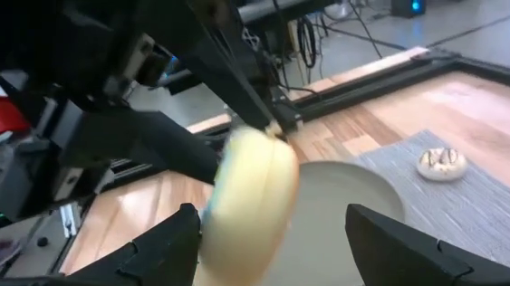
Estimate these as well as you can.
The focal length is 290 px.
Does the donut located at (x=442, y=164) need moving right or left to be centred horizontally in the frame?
left

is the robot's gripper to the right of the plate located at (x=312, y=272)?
Nope.

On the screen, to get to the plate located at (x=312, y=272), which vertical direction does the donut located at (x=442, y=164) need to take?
down

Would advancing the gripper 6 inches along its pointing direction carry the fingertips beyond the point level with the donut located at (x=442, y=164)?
Nope.

